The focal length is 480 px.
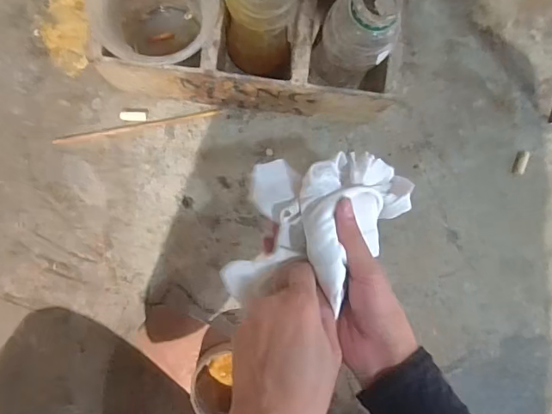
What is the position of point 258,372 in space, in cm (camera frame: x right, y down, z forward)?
(-1.1, 10.8, 31.3)

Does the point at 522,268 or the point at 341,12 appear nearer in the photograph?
the point at 341,12

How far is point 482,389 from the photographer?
0.582 metres

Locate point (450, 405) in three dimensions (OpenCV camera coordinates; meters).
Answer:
(0.127, 0.145, 0.350)

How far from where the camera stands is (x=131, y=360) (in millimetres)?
547

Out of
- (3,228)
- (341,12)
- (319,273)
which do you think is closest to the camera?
(319,273)

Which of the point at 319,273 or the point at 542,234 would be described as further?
the point at 542,234

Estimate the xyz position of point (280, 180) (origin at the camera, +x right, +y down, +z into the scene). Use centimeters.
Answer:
(0.4, -2.3, 41.3)

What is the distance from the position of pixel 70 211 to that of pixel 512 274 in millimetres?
530

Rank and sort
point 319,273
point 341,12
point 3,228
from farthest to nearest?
1. point 3,228
2. point 341,12
3. point 319,273

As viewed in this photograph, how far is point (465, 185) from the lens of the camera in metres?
0.596

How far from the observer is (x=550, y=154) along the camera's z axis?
600mm

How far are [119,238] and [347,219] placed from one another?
30.3 cm

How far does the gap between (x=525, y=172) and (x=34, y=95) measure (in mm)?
599

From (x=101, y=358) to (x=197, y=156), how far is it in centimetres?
25.7

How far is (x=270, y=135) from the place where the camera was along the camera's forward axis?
22.65 inches

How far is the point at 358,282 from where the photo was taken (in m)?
0.371

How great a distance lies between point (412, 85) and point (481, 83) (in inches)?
3.45

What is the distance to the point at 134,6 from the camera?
49.0 cm

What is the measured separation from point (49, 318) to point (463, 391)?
1.616 ft

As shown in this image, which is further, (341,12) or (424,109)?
(424,109)

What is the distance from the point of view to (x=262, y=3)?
0.403m

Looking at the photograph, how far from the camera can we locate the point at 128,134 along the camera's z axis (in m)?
0.569
